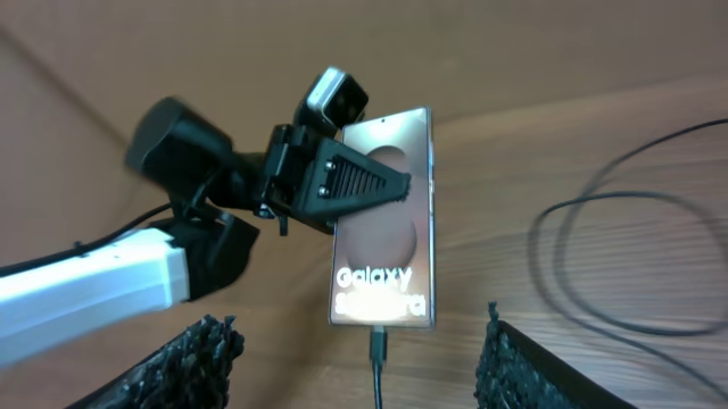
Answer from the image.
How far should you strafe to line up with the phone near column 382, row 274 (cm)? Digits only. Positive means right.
1.4
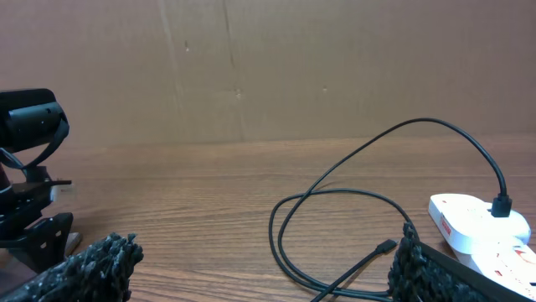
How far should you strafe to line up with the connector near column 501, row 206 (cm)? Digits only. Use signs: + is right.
22.8
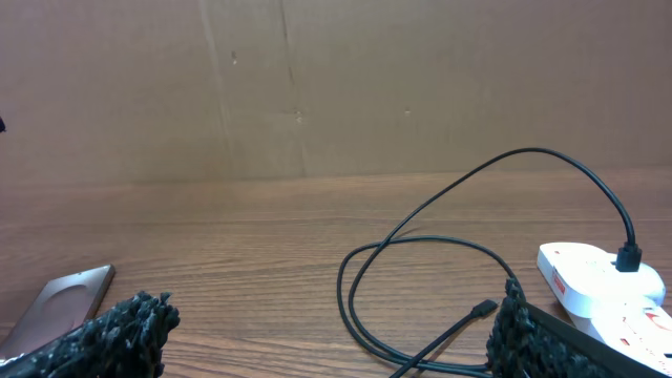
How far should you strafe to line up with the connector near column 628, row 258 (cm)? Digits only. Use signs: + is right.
22.8
